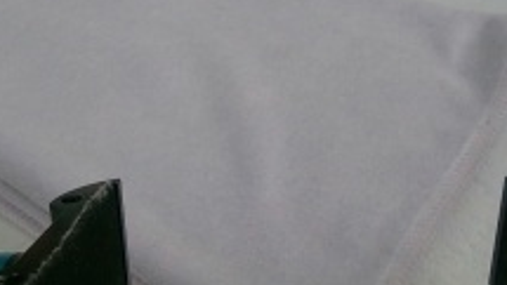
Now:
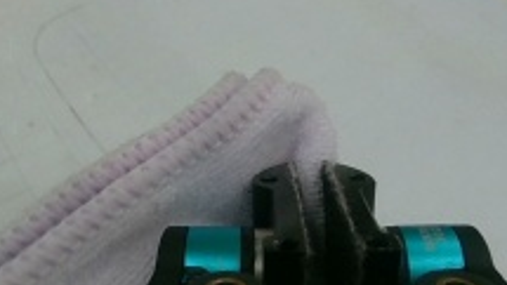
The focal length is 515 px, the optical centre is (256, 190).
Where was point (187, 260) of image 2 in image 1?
on the gripper
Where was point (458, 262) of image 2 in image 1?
on the gripper
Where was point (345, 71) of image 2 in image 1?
out of view
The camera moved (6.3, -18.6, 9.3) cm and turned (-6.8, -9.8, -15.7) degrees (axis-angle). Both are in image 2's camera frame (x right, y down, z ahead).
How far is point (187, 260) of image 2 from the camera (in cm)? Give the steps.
Same point in image 1: it moves with the camera, so can't triangulate
Depth ~ 8.4 cm
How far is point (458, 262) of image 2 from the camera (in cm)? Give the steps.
Same point in image 1: it moves with the camera, so can't triangulate
Depth ~ 8.0 cm
